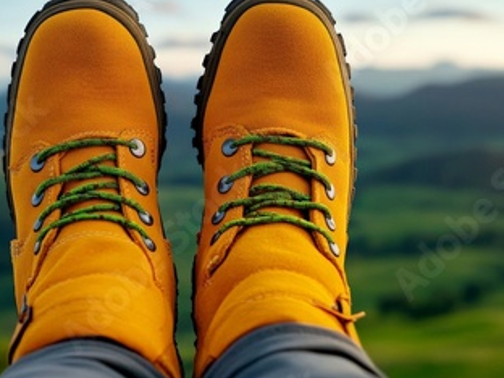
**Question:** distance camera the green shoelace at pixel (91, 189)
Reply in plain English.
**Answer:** 89.6 cm, roughly.

